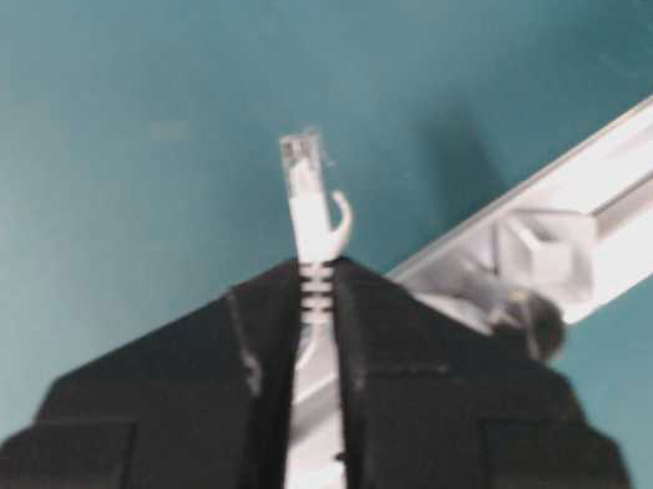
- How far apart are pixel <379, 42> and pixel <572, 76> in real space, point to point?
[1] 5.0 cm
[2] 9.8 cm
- [1]
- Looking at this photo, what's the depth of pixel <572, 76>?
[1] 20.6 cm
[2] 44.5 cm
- [1]
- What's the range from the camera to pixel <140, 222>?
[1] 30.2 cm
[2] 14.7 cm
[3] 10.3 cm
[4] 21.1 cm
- [4]
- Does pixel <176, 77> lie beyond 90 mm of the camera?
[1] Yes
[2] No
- [1]
